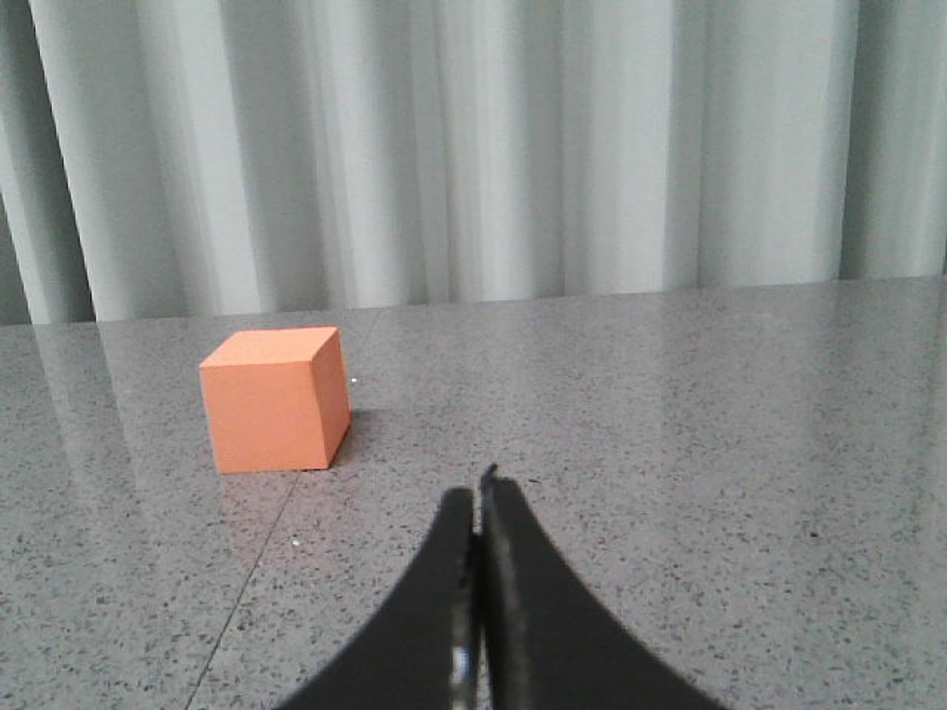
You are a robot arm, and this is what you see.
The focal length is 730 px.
How far forward is the orange block, measured from the fingertips along where the gripper points (cm)? Just the number. Answer: 24.9
lateral delta fingertips to the orange block
Report lengths in cm. Just the number. Count right as positive. Answer: -10.8
